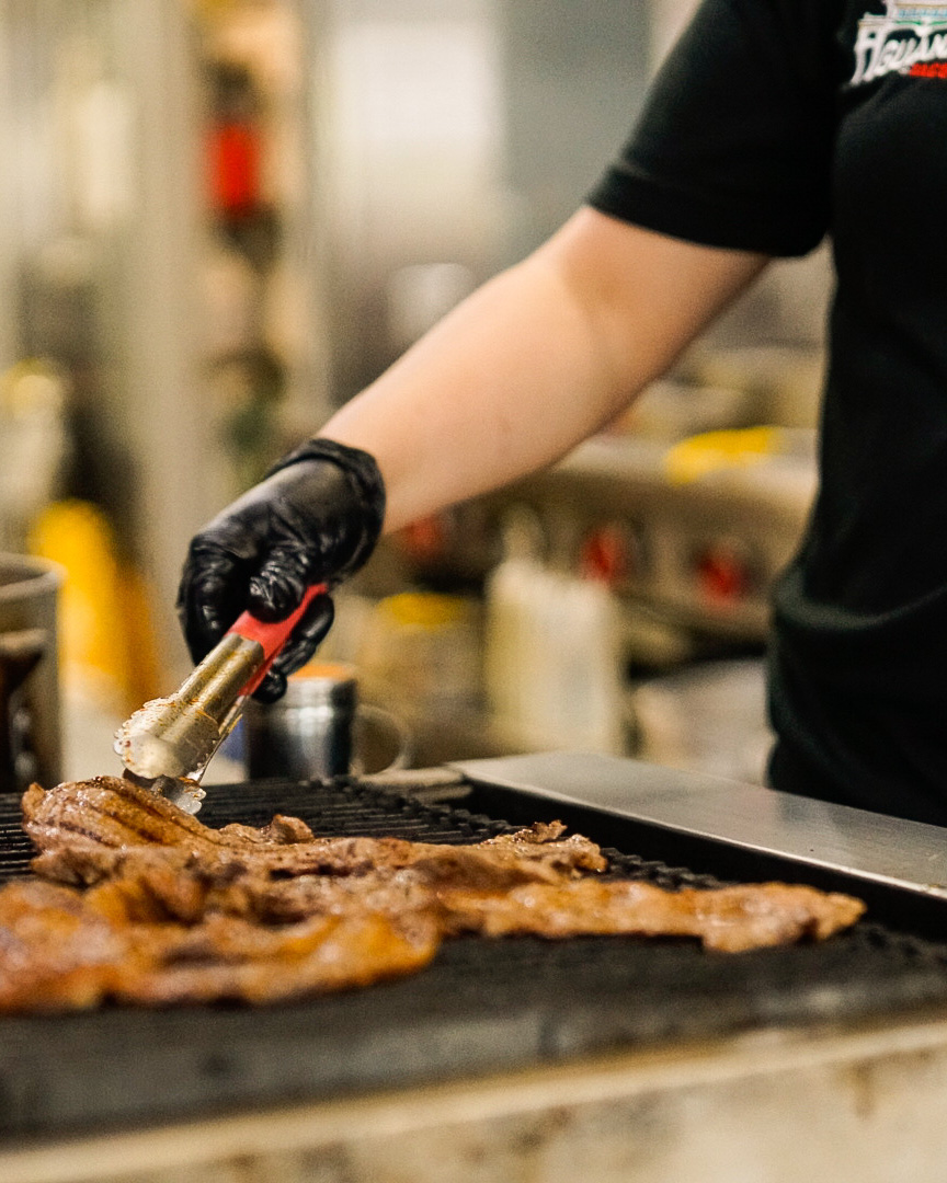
Query: For my lab report, what is the width of the black latex glove located at column 284, row 552? No need to be exact. Tell me briefly.
Result: Probably around 0.1m.
Query: Where along the depth axis is the tongs located at column 203, row 709, counting from the camera? No need to be exact. Tell me briefly.
Result: 1.3m from the camera.
Query: what depth is the white squeeze bottle located at column 513, row 624 at
No need to be exact. Answer in a sentence.
Result: That's 2.8m.
Query: 0.2m wide hole, the metal container located at column 321, row 728 pass or not
Result: Yes
Query: For the tongs located at column 203, row 709, is its width over 0.066m?
Result: No
